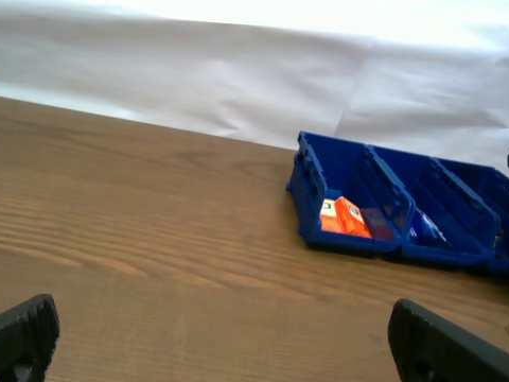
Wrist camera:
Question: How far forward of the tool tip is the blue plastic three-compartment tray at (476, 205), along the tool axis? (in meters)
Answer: 0.291

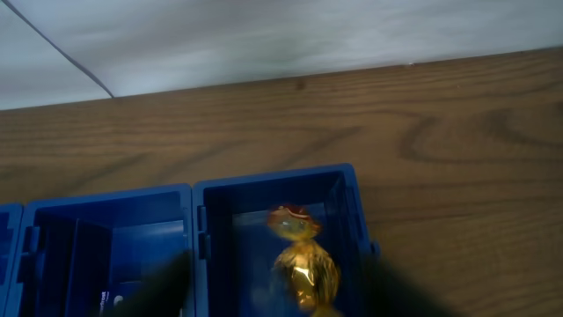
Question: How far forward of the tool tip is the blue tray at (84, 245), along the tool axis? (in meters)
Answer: 0.075

